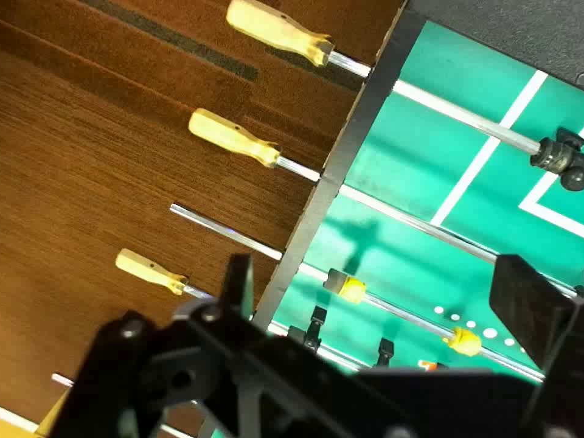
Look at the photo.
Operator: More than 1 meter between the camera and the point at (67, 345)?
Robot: yes
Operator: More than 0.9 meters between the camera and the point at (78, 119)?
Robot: yes
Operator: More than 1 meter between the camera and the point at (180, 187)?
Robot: yes
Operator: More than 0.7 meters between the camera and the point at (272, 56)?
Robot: yes
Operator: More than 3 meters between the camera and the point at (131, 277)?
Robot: no
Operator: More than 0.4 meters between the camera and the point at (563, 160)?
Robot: yes
